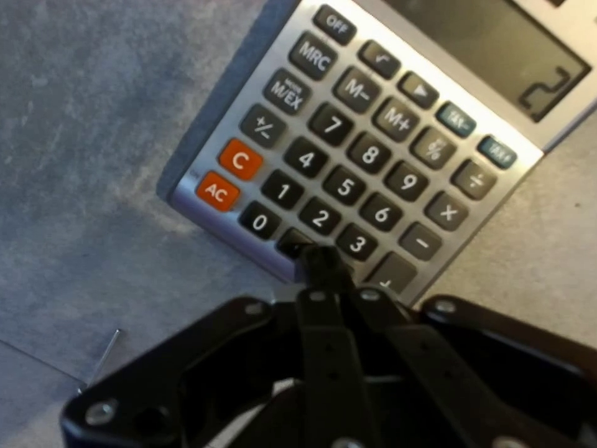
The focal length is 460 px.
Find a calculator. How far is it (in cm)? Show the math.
Pixel: (231, 205)
Endpoints: (178, 152), (548, 152)
Span in pixels = 548 - 178 = 370 px
True span ≈ 13.5 cm
Depth = focal length * true span / span in pixels = 460 * 13.5 / 370 = 16.8 cm
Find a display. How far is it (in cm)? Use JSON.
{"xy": [512, 56], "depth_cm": 15.4}
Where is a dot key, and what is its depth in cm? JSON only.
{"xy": [293, 242], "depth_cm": 17.2}
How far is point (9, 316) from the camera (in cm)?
19.1
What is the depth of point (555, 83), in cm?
15.6
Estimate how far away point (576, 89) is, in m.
0.156
